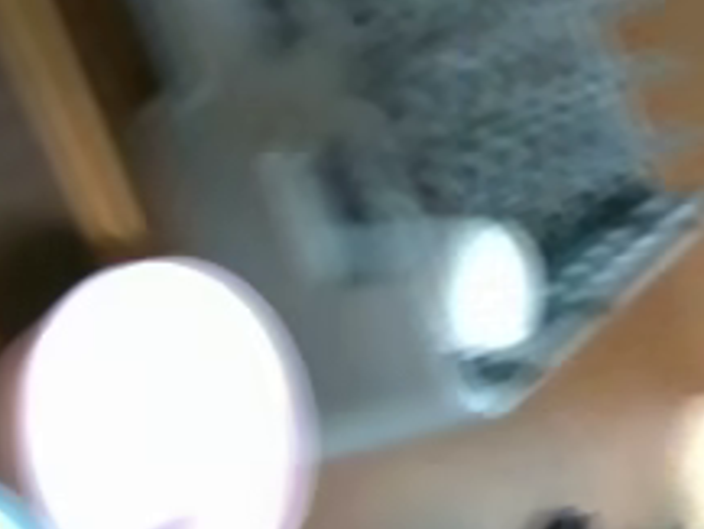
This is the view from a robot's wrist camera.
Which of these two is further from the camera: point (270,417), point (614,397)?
point (614,397)

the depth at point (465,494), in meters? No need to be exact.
0.58

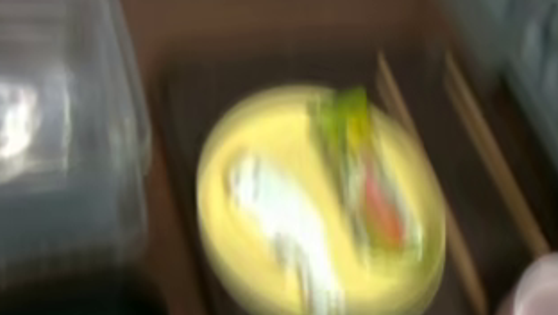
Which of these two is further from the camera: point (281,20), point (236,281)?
point (281,20)

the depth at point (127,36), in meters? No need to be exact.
0.47

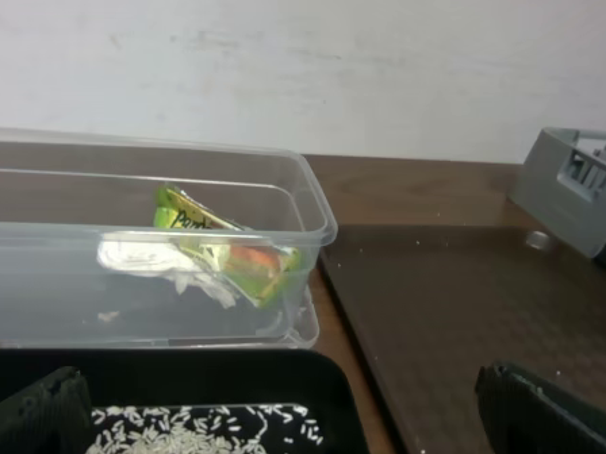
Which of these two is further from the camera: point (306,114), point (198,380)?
point (306,114)

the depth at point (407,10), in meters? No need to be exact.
0.57

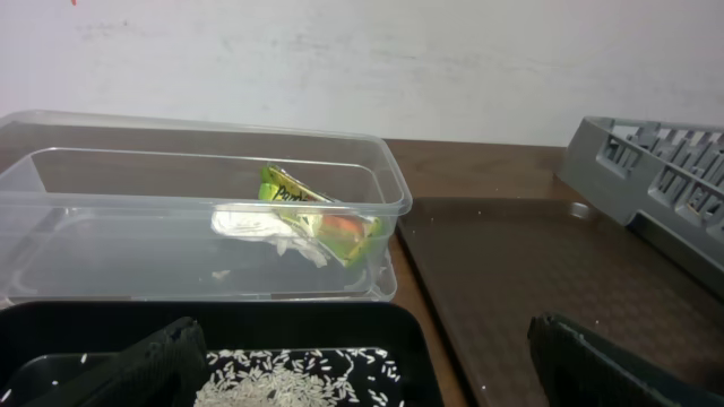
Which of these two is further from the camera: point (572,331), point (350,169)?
point (350,169)

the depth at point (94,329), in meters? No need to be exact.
0.24

